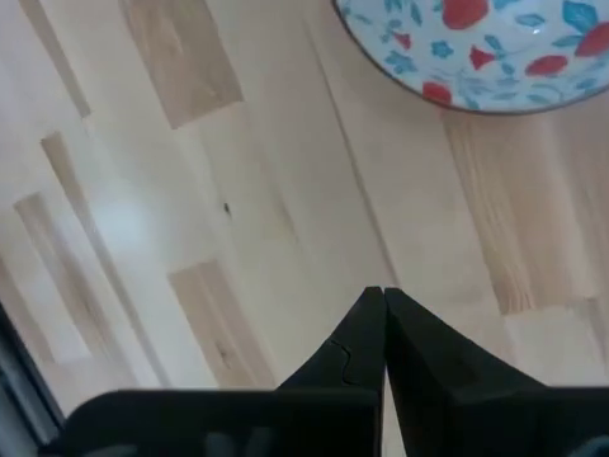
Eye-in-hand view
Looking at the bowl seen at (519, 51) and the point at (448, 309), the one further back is the point at (448, 309).
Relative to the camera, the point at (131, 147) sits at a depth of 24 cm.
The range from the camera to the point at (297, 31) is 19 cm.
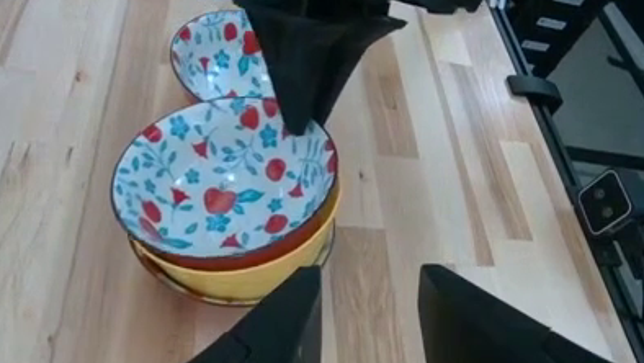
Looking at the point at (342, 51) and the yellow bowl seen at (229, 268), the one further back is the point at (342, 51).
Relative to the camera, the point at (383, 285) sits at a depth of 37 cm.
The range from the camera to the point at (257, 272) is 25 cm.
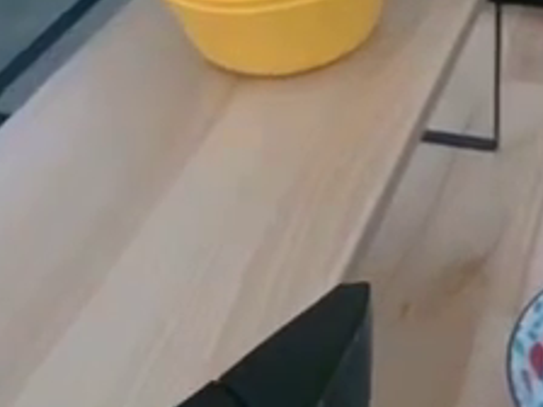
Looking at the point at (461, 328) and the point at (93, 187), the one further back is the point at (461, 328).
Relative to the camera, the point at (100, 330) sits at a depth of 30 cm.
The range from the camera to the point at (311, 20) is 36 cm.
